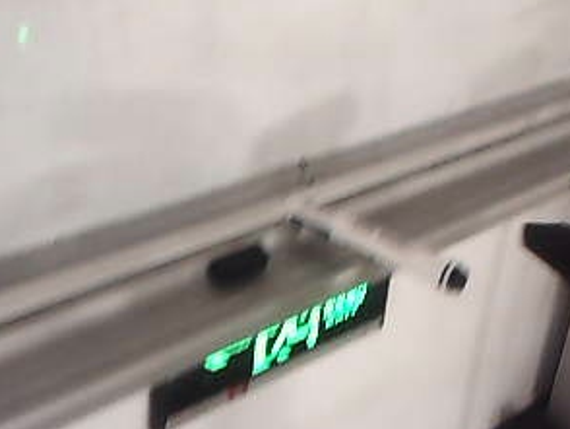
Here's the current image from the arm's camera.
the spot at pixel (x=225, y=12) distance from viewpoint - 42.9 centimetres
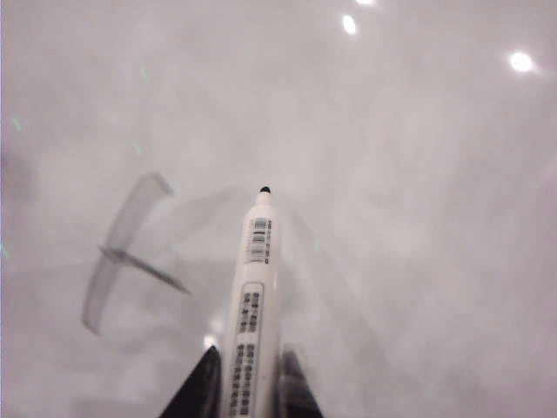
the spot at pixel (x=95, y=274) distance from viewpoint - 21.3 centimetres
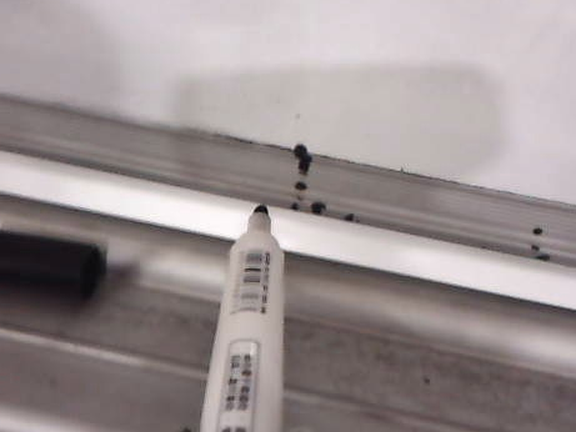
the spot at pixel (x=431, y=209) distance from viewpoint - 14.9 centimetres
